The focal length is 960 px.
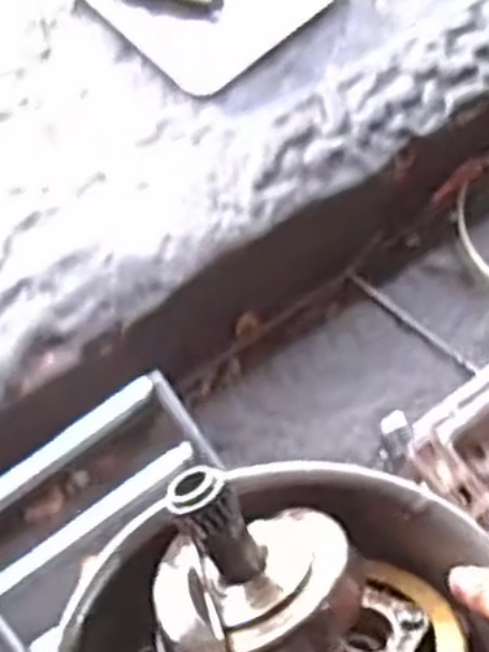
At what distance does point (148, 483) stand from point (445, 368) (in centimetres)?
53.7

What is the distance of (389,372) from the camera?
1.60m

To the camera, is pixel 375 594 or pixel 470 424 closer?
pixel 375 594

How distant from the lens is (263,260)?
1.61 m

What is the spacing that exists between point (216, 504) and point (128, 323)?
39.12 inches

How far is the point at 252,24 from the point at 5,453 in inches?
31.92

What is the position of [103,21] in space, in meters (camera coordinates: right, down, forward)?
(-0.236, -0.500, 1.674)

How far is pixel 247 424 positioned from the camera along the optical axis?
153.1 centimetres

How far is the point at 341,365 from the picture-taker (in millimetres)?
1533

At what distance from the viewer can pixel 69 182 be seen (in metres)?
1.55

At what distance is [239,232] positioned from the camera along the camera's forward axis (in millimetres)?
1509

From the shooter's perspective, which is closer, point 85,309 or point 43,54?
point 85,309

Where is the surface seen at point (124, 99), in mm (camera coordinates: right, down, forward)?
(-198, -365, 1632)

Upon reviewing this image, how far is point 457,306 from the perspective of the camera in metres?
1.65

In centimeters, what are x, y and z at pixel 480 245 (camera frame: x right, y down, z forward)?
(41.7, -13.8, 174.9)

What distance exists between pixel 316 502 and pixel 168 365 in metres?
1.08

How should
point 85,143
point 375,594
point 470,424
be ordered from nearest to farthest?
point 375,594 → point 470,424 → point 85,143

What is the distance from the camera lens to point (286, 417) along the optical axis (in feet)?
5.00

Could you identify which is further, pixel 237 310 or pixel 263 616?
pixel 237 310

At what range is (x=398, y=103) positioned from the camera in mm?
1594

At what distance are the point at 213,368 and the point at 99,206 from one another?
1.075 ft

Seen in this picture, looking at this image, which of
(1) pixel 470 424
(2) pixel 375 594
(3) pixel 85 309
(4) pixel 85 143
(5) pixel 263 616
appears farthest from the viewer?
(4) pixel 85 143

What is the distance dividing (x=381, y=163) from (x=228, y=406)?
454 millimetres
